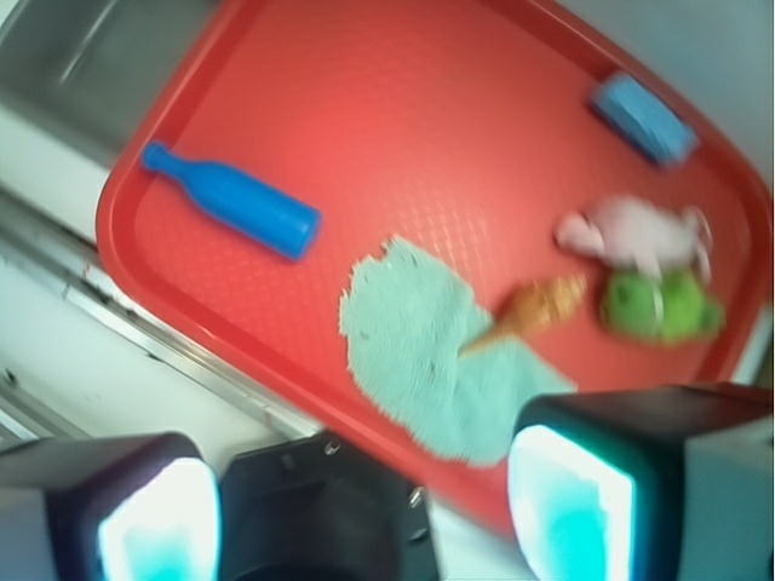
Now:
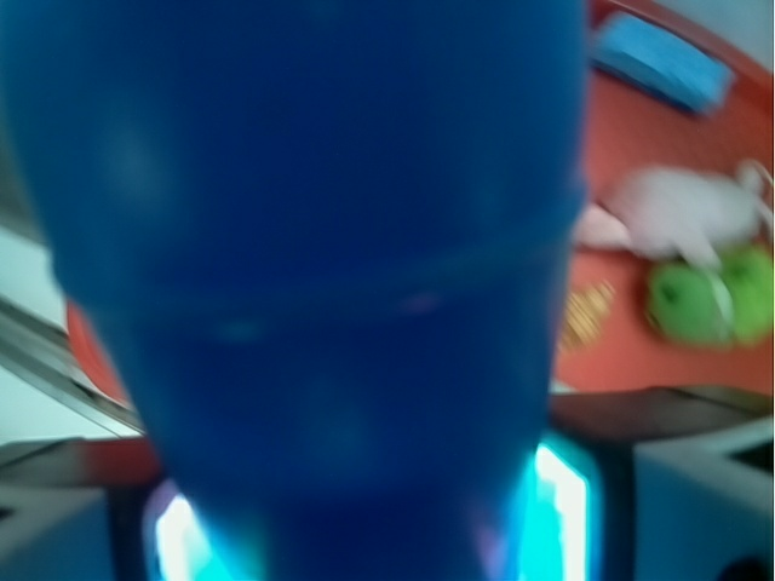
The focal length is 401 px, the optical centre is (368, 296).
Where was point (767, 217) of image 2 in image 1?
[700, 251]
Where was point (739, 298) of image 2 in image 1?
[669, 308]
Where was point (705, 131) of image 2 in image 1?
[664, 178]
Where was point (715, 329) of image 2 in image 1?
[649, 328]
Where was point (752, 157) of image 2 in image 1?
[696, 205]
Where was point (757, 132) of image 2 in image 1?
[702, 186]
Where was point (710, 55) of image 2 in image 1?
[681, 120]
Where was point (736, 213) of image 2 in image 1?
[679, 244]
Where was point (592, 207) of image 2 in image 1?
[575, 220]
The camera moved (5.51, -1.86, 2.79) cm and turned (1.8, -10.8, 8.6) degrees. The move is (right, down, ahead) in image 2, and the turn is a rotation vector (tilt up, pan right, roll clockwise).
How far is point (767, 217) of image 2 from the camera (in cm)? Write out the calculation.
Same point in image 1: (700, 251)
Lens distortion: too large to triangulate
Depth by eye ≈ 16.1 cm
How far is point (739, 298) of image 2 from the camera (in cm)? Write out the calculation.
Same point in image 1: (669, 308)
Lens distortion: too large to triangulate
Depth by eye ≈ 15.2 cm
